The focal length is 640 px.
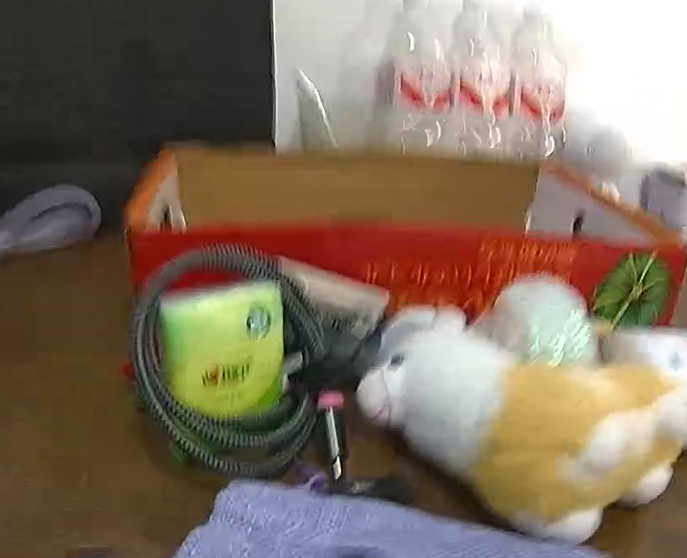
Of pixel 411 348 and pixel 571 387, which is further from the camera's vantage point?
pixel 411 348

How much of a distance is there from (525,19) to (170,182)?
0.41 metres

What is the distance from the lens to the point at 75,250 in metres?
0.48

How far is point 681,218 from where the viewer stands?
66.4 centimetres

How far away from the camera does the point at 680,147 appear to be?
0.72 m

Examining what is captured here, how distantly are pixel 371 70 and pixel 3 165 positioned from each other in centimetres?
37.0

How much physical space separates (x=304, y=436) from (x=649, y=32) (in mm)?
677

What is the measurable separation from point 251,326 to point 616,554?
0.560 feet

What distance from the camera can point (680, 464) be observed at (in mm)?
276

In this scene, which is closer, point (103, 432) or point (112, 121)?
point (103, 432)

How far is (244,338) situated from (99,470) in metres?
0.08

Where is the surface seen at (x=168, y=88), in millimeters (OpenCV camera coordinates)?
(-139, -165, 508)

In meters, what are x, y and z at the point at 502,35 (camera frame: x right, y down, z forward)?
(0.173, -0.259, 0.622)

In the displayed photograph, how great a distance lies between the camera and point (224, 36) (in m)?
0.50

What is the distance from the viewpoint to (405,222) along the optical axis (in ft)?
1.84

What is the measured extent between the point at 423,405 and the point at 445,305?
4.39 inches

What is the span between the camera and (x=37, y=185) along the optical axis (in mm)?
509

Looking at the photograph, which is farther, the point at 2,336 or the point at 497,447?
the point at 2,336

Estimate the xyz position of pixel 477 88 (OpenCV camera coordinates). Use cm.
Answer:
(13.7, -19.2, 60.8)

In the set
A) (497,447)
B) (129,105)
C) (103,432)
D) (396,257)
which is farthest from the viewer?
(129,105)

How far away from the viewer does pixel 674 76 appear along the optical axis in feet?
2.24

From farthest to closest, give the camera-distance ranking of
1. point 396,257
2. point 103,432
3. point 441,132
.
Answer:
1. point 441,132
2. point 396,257
3. point 103,432

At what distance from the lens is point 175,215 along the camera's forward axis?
1.570 feet
